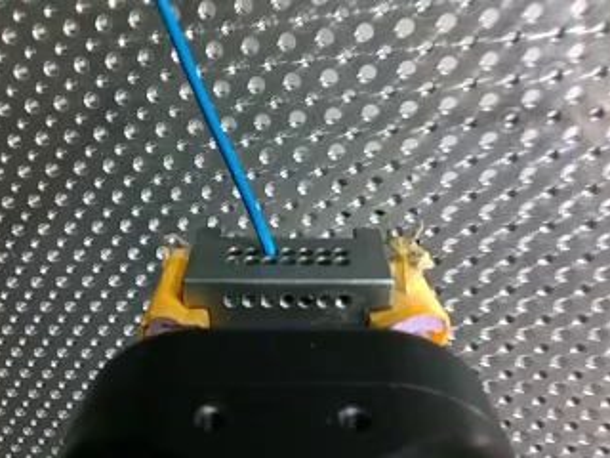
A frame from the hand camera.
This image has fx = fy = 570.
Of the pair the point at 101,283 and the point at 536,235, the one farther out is the point at 101,283.
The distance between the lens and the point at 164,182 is 14.8 in.
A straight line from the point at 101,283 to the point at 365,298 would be 13.4 in long.
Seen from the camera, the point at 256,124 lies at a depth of 13.7 in.
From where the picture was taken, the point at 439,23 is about 12.1 in away.
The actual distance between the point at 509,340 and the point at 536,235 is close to 3.0 in.
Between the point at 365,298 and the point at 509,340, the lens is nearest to the point at 365,298.
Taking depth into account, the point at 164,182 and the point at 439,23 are 7.6 in apart.
